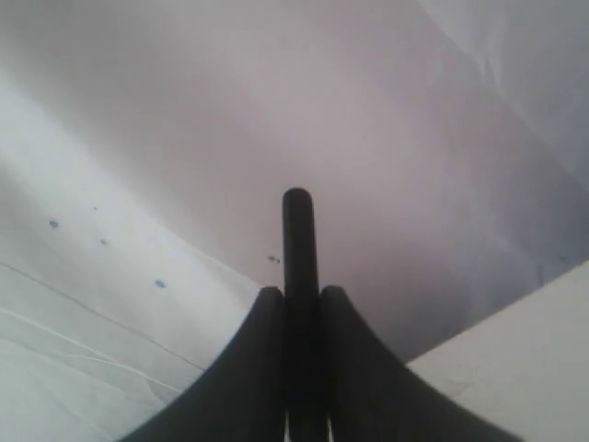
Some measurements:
**Question:** How far back from the lens is the spot at (272, 37) (centimetres)? No need to be exact. Answer in a sentence.
**Answer:** The spot at (272, 37) appears at a camera distance of 28 cm.

**Question:** Which one's further back, the spot at (133, 224) or the spot at (407, 132)? Answer in a sentence.
**Answer:** Between the spot at (133, 224) and the spot at (407, 132), the greater distance from the camera belongs to the spot at (133, 224).

**Question:** How far does the spot at (33, 262) lie from the point of view of this shot (centimetres)? No need to be exact. Tell me briefly.
**Answer:** The spot at (33, 262) sits 42 cm from the camera.

